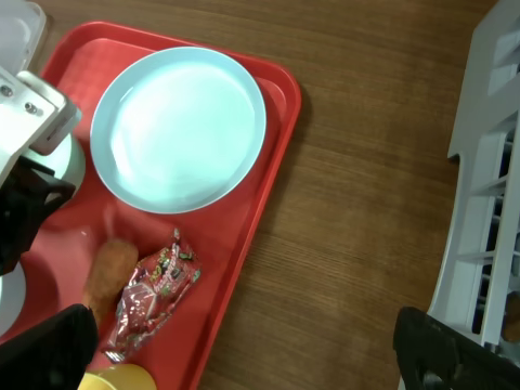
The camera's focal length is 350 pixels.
Question: Where in the image do you see a red-and-silver wrapper, and how far from the camera (in m)?
Answer: x=155, y=286, 0.323 metres

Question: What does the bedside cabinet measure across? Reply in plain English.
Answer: I don't see a bedside cabinet.

